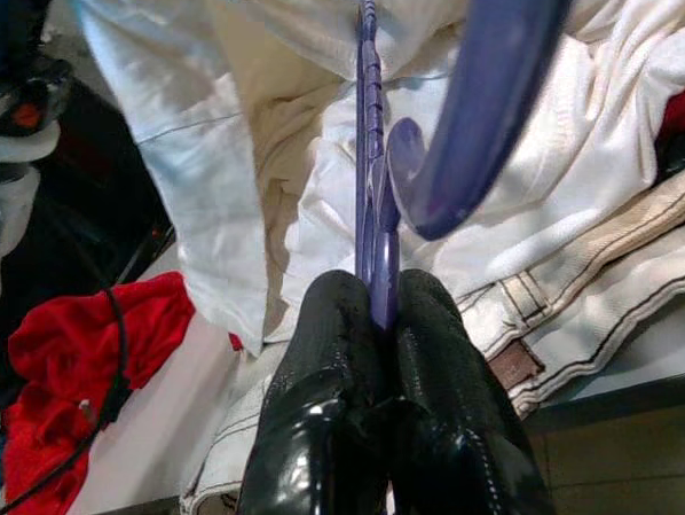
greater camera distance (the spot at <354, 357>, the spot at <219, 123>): The spot at <219, 123>
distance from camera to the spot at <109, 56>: 227 millimeters
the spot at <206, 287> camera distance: 313 millimeters
